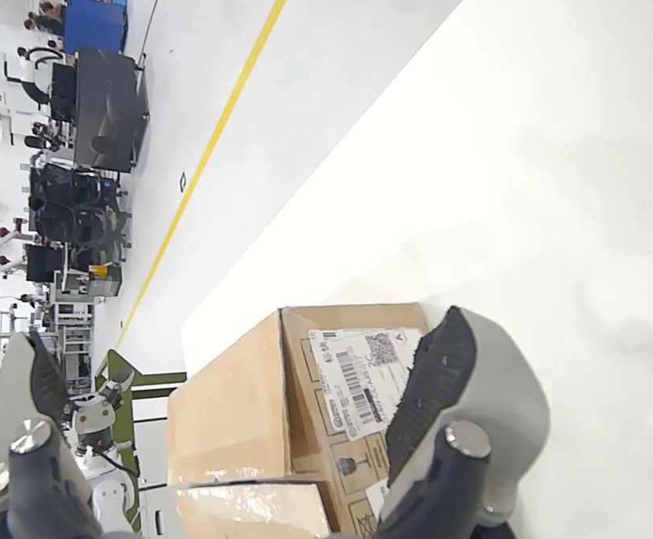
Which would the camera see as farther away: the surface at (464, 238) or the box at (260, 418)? surface at (464, 238)
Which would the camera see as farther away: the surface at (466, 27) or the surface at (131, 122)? surface at (131, 122)
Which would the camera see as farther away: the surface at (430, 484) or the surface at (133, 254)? surface at (133, 254)
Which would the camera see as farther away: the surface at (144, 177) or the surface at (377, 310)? surface at (144, 177)
